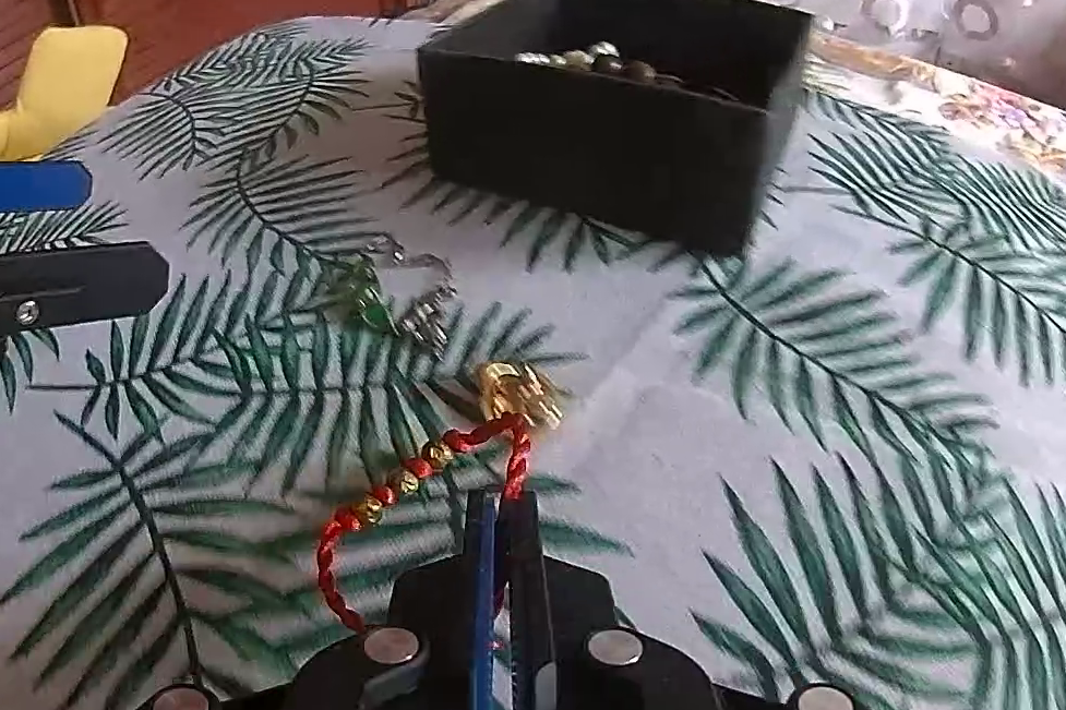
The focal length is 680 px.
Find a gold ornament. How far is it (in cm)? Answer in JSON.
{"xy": [525, 392], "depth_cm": 17.9}
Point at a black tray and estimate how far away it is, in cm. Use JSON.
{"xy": [658, 160], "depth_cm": 20.7}
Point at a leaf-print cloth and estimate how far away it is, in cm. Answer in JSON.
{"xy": [968, 456], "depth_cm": 15.6}
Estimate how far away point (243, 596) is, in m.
0.143
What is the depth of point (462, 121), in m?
0.236
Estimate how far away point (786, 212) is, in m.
0.238
